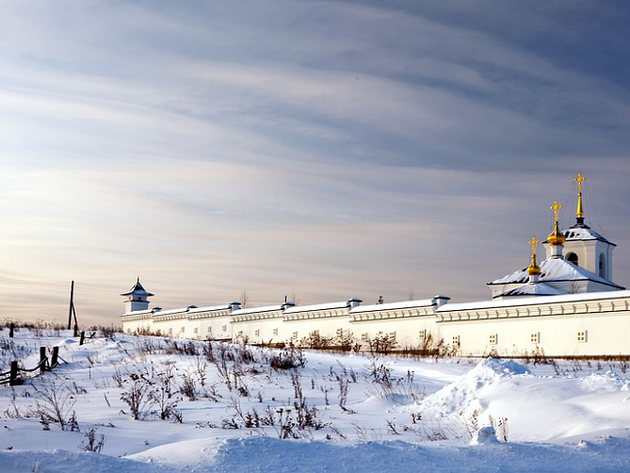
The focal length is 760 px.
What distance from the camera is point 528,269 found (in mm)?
42393

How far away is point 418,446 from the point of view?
23.7ft

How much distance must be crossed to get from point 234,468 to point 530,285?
116ft

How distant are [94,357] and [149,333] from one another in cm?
2557

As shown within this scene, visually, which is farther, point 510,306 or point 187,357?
point 510,306

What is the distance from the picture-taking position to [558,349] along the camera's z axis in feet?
98.8

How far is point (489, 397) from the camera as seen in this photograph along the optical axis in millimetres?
11697

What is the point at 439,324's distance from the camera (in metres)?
35.3

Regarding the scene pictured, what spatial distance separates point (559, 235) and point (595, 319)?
20364mm

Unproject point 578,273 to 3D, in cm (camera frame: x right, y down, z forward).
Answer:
(1545, 219, 4410)

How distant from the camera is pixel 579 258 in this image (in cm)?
5167

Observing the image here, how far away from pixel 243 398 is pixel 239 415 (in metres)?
2.36

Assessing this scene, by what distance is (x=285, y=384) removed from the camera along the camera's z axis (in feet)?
51.4

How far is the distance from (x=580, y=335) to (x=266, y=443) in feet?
82.9

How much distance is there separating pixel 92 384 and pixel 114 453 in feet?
33.3

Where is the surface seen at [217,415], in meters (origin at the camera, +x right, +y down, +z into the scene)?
(-1.50, 2.76, 11.94)

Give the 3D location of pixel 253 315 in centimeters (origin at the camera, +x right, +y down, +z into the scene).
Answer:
(-370, 477, 4677)

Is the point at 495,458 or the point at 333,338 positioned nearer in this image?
the point at 495,458

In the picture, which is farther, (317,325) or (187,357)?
(317,325)

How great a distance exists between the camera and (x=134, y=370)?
67.0 ft

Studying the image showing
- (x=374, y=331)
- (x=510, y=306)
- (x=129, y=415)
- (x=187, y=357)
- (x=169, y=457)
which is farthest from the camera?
(x=374, y=331)

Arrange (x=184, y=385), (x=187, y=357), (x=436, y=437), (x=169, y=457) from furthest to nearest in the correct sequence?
(x=187, y=357), (x=184, y=385), (x=436, y=437), (x=169, y=457)

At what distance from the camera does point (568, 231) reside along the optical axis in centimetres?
5259
